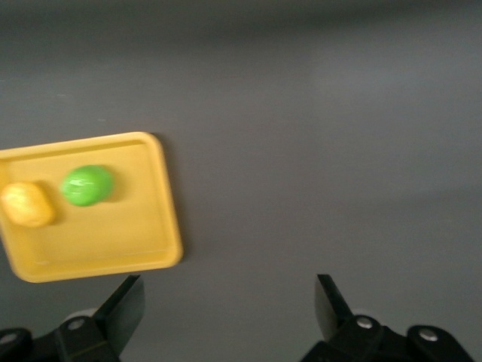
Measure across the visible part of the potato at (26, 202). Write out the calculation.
Physical span ≈ 8.6 cm
Edges: (20, 182), (35, 227)
Span in pixels = √((35 - 20)² + (227 - 182)²) = 47 px
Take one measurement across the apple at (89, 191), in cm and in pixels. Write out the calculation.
Physical span ≈ 7.1 cm
Edges: (79, 167), (95, 204)
Span in pixels = √((95 - 79)² + (204 - 167)²) = 40 px
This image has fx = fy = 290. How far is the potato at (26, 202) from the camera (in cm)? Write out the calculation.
Distance from the camera = focal length × physical span / span in pixels = 290 × 8.6 / 47 = 53.1 cm
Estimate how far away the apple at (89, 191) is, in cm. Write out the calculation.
Distance from the camera = focal length × physical span / span in pixels = 290 × 7.1 / 40 = 51.5 cm
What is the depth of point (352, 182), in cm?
55.9
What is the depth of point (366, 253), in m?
0.591
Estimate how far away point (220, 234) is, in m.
0.579
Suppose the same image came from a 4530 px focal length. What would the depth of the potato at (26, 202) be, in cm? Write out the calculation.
Distance from the camera = focal length × physical span / span in pixels = 4530 × 8.6 / 47 = 828.9 cm
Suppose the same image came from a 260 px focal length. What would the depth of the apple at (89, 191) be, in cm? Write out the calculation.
Distance from the camera = focal length × physical span / span in pixels = 260 × 7.1 / 40 = 46.1 cm
